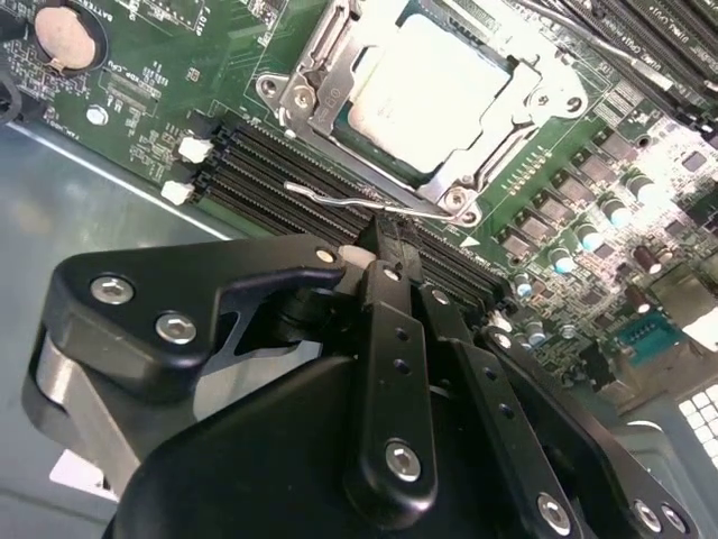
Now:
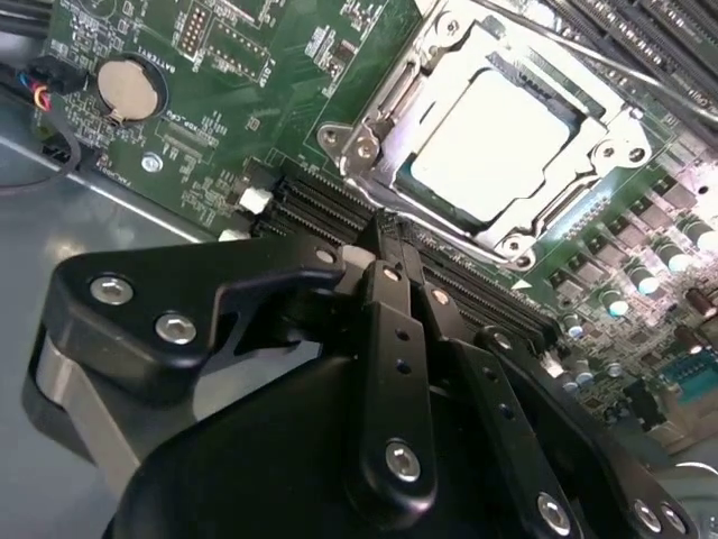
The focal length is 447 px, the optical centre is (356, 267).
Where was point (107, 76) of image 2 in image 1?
[43, 23]
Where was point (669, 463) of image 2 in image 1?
[620, 421]
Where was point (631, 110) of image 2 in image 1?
[562, 56]
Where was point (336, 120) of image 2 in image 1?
[273, 70]
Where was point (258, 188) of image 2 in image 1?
[197, 137]
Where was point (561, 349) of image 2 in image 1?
[509, 307]
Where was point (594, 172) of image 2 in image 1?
[531, 122]
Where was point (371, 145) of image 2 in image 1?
[308, 94]
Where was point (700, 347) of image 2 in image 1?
[648, 306]
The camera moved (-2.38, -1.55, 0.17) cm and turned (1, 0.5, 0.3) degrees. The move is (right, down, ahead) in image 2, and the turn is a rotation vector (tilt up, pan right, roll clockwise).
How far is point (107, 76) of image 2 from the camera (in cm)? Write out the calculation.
Same point in image 1: (43, 23)
Lens distortion: small
Corrected for the turn = (43, 23) rotated by (-1, -0.5, -0.3) degrees = (39, 33)
Parallax in x = 39 - 107 = -68 px
Pixels from centre = 39 - 356 = -317 px
Depth = (focal length × move right - pixels from centre × move ahead) / parallax = (447 × (-2.38) - (-317) × 0.17) / (-68) = (-1063.86 - (-53.89)) / (-68) = -1009.97 / (-68) = 14.9 cm
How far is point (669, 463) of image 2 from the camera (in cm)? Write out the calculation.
Same point in image 1: (620, 421)
Lens distortion: small
Corrected for the turn = (620, 421) rotated by (-1, -0.5, -0.3) degrees = (617, 428)
Parallax in x = 617 - 669 = -52 px
Pixels from centre = 617 - 356 = 261 px
Depth = (focal length × move right - pixels from centre × move ahead) / parallax = (447 × (-2.38) - 261 × 0.17) / (-52) = (-1063.86 - 44.37) / (-52) = -1108.23 / (-52) = 21.3 cm
